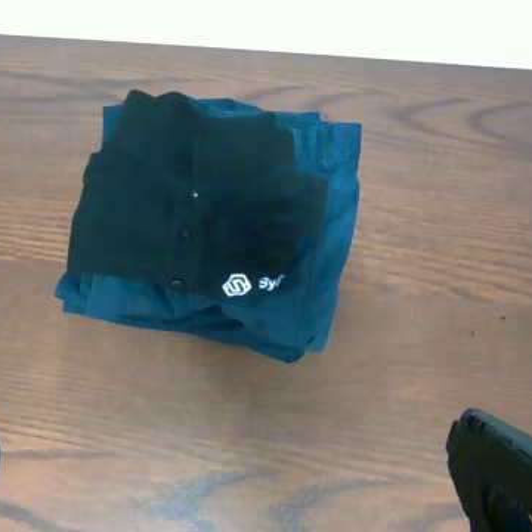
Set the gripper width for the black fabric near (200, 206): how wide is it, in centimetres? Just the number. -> 21.9
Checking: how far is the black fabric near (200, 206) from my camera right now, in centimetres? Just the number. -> 41.9
